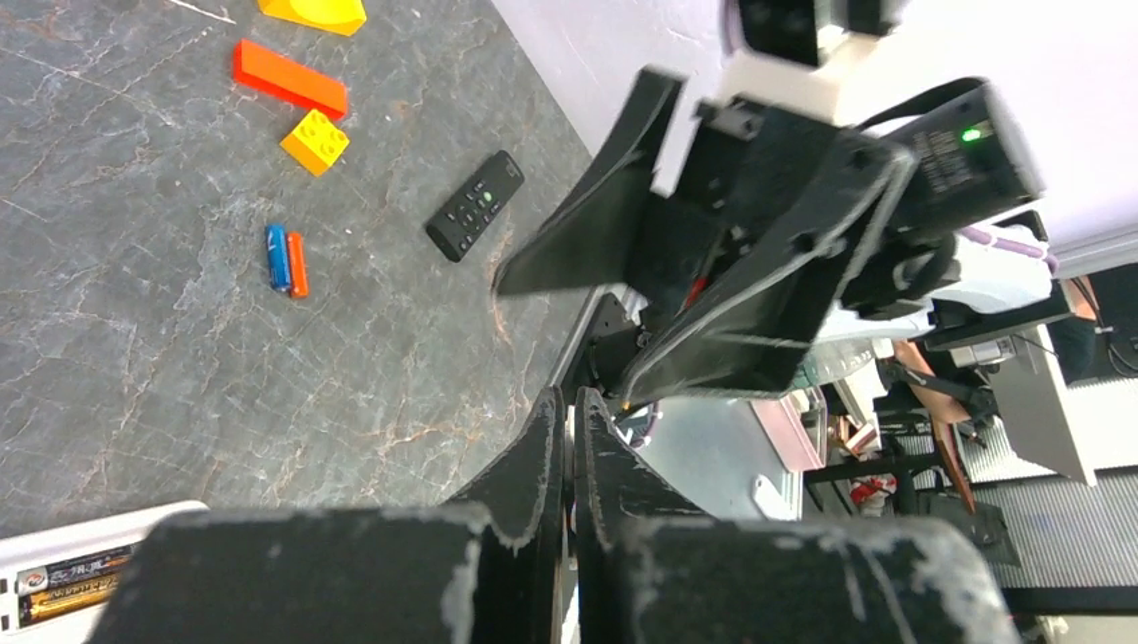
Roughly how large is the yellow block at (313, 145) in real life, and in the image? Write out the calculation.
Actual span ≈ 3.6 cm
Opposite edges: (298, 162), (333, 125)
Apparent span = √((333 − 298)² + (162 − 125)²) = 51 px
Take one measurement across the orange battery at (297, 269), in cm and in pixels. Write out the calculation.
Actual span ≈ 4.4 cm
Opposite edges: (295, 232), (299, 297)
Apparent span = √((299 − 295)² + (297 − 232)²) = 65 px
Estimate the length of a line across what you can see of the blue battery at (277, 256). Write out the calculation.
Actual span ≈ 4.3 cm
Opposite edges: (273, 224), (282, 290)
Apparent span = √((282 − 273)² + (290 − 224)²) = 67 px
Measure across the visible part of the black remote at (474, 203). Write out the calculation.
Actual span ≈ 4.0 cm
Opposite edges: (459, 190), (494, 220)
Apparent span = √((494 − 459)² + (220 − 190)²) = 46 px
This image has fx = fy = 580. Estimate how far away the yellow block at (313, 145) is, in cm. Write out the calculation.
Distance = focal length × actual span / apparent span = 580 × 3.6 / 51 = 40.9 cm
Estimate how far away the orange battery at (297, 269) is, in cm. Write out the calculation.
Distance = focal length × actual span / apparent span = 580 × 4.4 / 65 = 39.3 cm
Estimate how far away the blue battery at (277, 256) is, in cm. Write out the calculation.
Distance = focal length × actual span / apparent span = 580 × 4.3 / 67 = 37.2 cm
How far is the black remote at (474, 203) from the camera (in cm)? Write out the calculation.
Distance = focal length × actual span / apparent span = 580 × 4.0 / 46 = 50.4 cm
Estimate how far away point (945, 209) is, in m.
0.254
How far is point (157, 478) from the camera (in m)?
0.286
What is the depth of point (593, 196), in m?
0.244
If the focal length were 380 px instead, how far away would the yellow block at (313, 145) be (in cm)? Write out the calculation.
Distance = focal length × actual span / apparent span = 380 × 3.6 / 51 = 26.8 cm
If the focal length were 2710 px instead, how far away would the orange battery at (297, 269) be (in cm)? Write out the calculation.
Distance = focal length × actual span / apparent span = 2710 × 4.4 / 65 = 183.4 cm
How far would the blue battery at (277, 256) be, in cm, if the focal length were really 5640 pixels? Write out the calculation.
Distance = focal length × actual span / apparent span = 5640 × 4.3 / 67 = 362.0 cm
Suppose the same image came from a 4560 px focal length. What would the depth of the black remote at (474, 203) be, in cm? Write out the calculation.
Distance = focal length × actual span / apparent span = 4560 × 4.0 / 46 = 396.5 cm
